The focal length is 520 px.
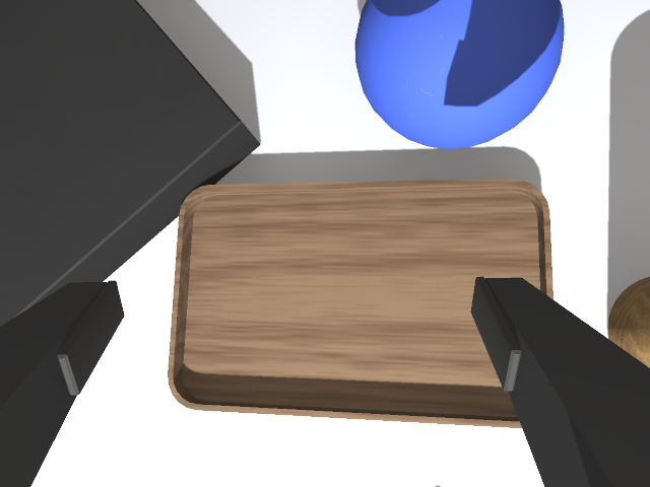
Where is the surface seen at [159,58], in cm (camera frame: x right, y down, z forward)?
(-6.4, -7.2, 20.0)

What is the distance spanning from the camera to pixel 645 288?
6.47 inches

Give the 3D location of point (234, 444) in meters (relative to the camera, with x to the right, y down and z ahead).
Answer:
(-0.035, 0.077, 0.198)

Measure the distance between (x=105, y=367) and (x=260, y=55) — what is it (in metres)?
0.146

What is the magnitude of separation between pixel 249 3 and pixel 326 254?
0.386 ft

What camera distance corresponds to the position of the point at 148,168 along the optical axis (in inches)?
7.61

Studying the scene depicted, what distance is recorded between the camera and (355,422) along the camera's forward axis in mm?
192

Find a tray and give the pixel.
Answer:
[349, 296]

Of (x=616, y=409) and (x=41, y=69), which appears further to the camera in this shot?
(x=41, y=69)

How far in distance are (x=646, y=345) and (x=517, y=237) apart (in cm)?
5.5

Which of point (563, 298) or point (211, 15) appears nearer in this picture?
point (563, 298)

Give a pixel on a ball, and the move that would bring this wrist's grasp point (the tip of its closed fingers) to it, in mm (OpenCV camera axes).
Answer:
(457, 65), offset (43, -60, 42)

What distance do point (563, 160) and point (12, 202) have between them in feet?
0.694

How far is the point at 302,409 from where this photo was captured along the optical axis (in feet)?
0.608

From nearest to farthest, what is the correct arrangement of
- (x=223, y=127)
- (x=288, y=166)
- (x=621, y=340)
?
1. (x=621, y=340)
2. (x=223, y=127)
3. (x=288, y=166)

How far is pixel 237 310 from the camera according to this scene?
0.203 meters

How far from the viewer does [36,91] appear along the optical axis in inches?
8.15

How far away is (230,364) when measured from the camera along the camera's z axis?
0.655ft

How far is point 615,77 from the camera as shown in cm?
19.6
